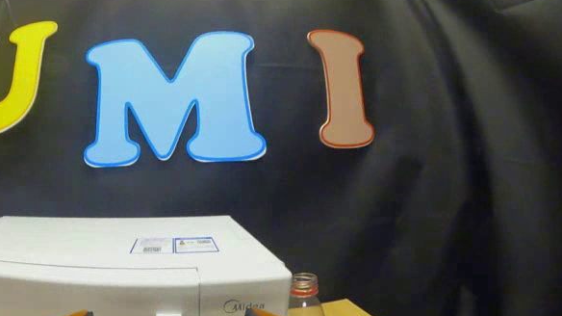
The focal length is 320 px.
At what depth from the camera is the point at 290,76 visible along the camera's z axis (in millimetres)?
623

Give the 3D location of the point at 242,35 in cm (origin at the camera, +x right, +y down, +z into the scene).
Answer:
(-6.2, -29.2, 61.0)

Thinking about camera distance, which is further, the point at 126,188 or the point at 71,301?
the point at 126,188

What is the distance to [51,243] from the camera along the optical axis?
0.23m

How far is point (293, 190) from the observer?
1.979 feet

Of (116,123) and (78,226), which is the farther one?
(116,123)

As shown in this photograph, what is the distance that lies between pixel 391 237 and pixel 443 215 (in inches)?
5.90

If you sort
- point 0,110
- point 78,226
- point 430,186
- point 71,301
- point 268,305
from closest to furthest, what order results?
1. point 71,301
2. point 268,305
3. point 78,226
4. point 0,110
5. point 430,186

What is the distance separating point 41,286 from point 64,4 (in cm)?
73.2

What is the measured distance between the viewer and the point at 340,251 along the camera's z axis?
61.9 cm

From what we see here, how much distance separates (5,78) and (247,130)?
546 mm

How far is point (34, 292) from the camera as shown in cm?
14.8

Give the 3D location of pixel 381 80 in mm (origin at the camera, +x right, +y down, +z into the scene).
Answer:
(244, -203, 690)

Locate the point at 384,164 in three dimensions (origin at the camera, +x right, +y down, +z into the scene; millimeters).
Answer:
(227, 10, 659)

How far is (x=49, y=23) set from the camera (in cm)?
51.5

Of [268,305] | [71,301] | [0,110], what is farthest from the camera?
[0,110]

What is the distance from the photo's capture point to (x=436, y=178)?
670 millimetres

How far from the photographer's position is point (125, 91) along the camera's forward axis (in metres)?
0.54

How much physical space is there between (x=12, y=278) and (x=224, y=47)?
58.0 centimetres

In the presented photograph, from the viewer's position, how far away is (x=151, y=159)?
54.1cm

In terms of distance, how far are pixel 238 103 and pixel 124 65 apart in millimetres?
241

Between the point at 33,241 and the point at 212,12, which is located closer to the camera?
the point at 33,241

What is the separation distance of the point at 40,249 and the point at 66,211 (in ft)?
1.11
